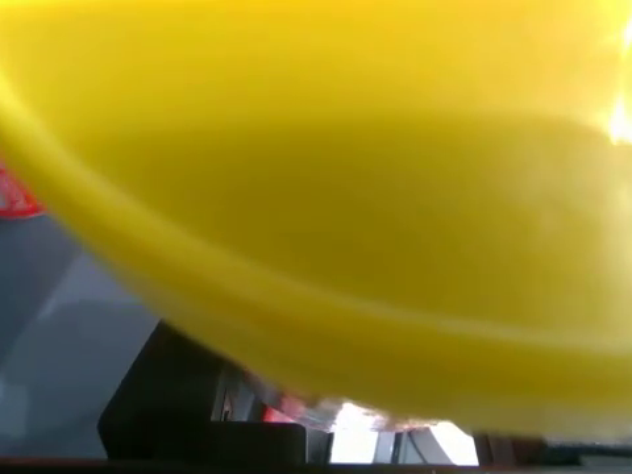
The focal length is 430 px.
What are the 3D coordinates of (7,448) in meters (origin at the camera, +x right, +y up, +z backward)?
(-0.146, -0.100, -0.201)

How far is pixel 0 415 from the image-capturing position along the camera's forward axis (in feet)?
0.680

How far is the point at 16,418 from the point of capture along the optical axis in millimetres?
208

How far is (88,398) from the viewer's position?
0.221 m

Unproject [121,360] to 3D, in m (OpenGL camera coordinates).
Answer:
(-0.107, -0.067, -0.235)

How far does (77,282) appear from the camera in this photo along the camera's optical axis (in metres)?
0.249

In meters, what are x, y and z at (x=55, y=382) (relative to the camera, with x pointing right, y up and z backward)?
(-0.135, -0.075, -0.221)

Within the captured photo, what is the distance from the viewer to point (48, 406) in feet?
0.703

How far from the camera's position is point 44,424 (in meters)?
0.210

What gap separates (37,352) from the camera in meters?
0.225

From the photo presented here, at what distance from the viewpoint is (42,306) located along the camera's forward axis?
23.8 cm

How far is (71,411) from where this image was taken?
0.707 ft
